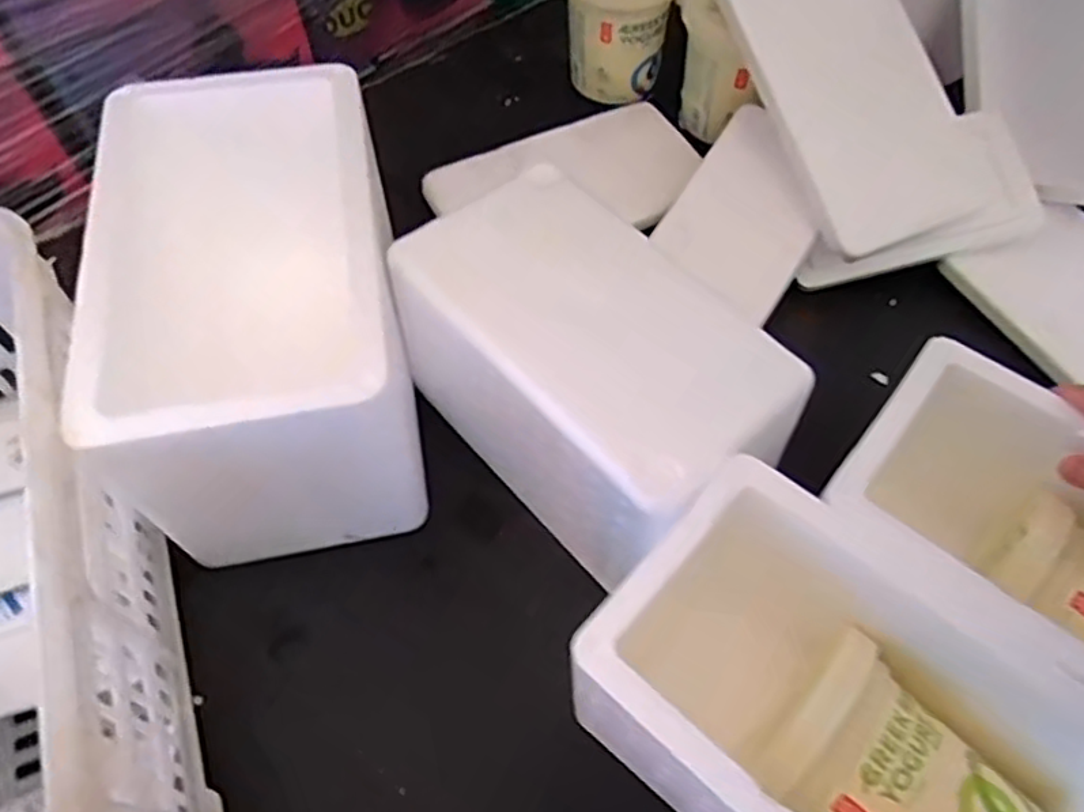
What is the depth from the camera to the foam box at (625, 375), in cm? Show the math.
Edges: (400, 238), (671, 528)
True span parallel to the image plane ≈ 27.2 cm
Apparent span = √((671 - 400)² + (528 - 238)²) = 397 px
Focal length ≈ 790 px
Depth = focal length × true span / apparent span = 790 × 27.2 / 397 = 54.1 cm
